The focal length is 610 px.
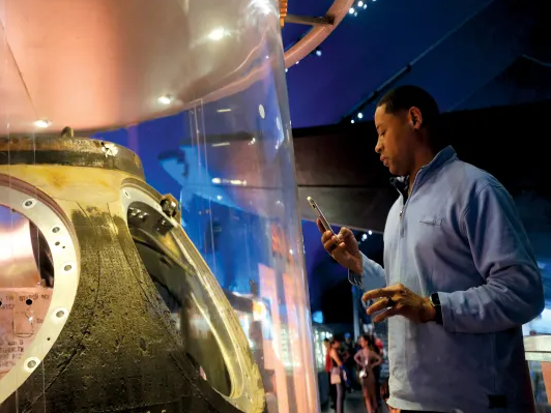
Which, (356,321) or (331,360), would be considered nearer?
(331,360)

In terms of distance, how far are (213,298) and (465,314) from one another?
0.67 m

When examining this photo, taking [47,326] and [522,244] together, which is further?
[522,244]

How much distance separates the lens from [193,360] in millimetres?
1550

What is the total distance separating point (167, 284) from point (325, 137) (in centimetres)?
351

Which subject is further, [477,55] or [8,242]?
[477,55]

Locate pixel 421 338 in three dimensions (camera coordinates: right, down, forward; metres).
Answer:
(0.35, 0.32, 1.45)

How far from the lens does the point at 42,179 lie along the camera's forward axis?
138 centimetres

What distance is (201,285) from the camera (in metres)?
1.66

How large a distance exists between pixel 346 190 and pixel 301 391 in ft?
12.0

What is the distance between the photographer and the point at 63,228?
1317 mm

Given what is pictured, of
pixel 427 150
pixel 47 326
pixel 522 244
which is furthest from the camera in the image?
pixel 427 150

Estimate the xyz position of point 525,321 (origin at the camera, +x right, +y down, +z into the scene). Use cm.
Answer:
(57, 26, 138)

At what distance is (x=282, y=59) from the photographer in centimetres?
176

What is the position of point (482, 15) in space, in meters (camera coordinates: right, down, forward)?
(2.39, -2.21, 6.92)

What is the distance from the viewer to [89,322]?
1.18m

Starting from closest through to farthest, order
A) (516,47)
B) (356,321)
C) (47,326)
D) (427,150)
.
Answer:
(47,326) → (427,150) → (516,47) → (356,321)

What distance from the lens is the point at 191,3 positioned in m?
1.47

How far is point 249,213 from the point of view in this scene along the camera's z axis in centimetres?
147

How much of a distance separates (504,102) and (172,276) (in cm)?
715

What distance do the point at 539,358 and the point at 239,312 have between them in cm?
453

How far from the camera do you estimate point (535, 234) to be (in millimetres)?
5454

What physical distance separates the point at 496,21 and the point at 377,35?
1.40 metres
